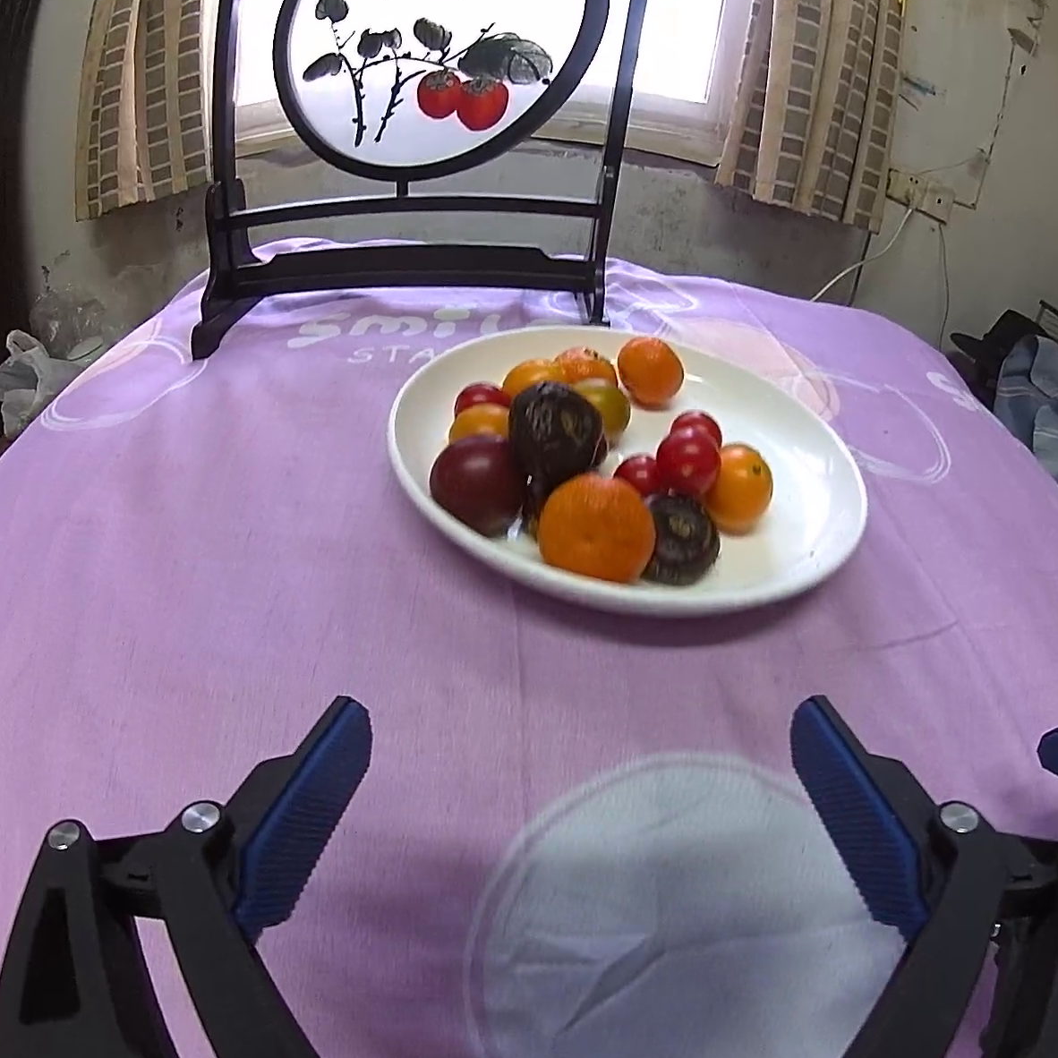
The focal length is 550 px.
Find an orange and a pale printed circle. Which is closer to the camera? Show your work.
Orange: at (594, 528), depth: about 19.5 cm
Pale printed circle: at (678, 952), depth: about 13.6 cm
Depths: 13.6 < 19.5
Answer: pale printed circle
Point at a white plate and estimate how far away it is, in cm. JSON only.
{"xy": [813, 524], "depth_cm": 27.2}
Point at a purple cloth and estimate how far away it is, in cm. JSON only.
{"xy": [196, 552], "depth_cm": 21.8}
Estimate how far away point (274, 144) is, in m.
0.714
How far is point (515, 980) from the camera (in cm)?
12.5
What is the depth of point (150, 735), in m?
0.154
